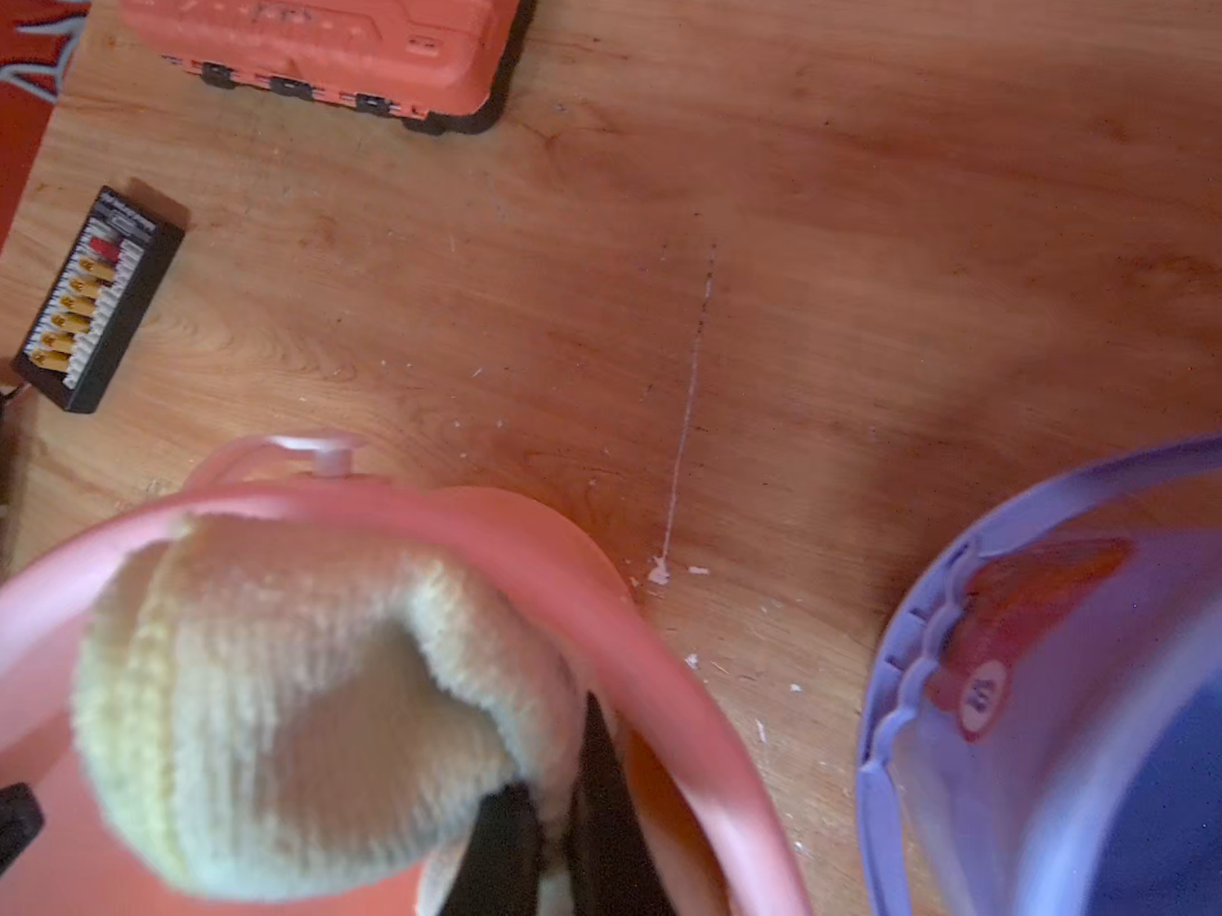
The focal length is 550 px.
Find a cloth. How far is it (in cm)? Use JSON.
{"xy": [315, 689], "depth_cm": 6.9}
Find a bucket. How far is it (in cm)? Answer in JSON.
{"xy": [1110, 740], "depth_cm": 10.4}
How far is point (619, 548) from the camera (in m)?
0.30
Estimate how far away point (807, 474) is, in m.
0.28
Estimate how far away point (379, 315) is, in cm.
35.9
